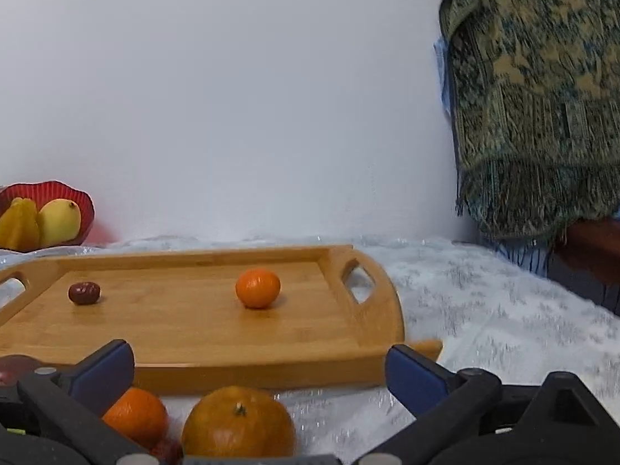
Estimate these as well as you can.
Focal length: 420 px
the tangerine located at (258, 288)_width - 4 cm
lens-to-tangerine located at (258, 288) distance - 34 cm
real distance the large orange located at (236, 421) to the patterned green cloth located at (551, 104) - 83 cm
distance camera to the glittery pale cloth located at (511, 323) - 31 cm
